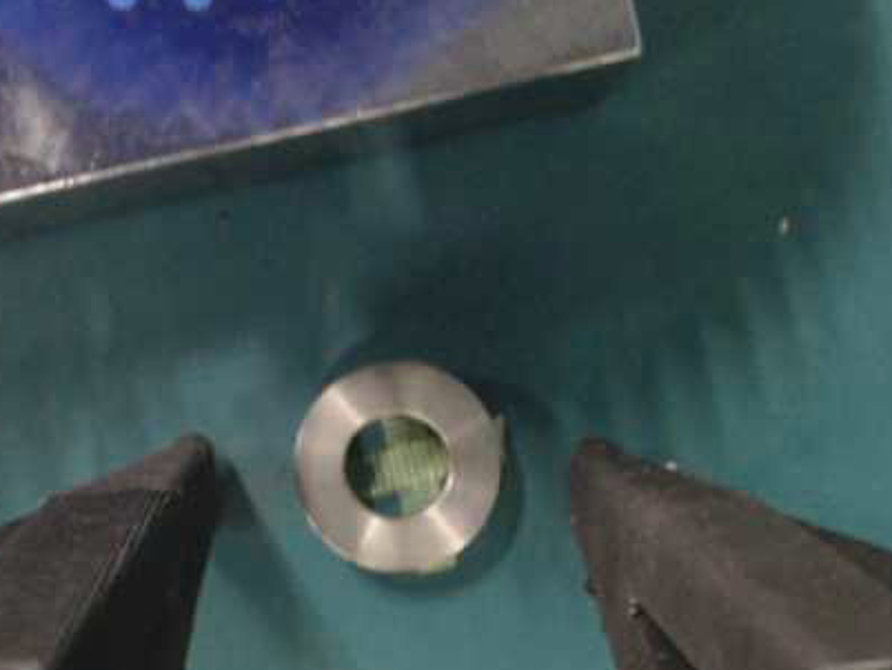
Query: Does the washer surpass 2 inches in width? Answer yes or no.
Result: No
